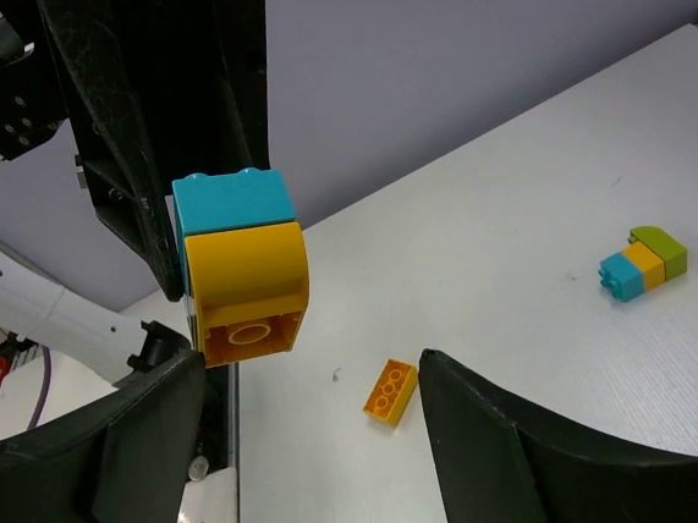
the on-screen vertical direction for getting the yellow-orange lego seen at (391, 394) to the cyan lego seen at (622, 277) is up
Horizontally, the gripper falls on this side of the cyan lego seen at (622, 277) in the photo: left
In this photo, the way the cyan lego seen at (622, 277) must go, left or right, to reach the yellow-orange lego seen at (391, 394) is left.
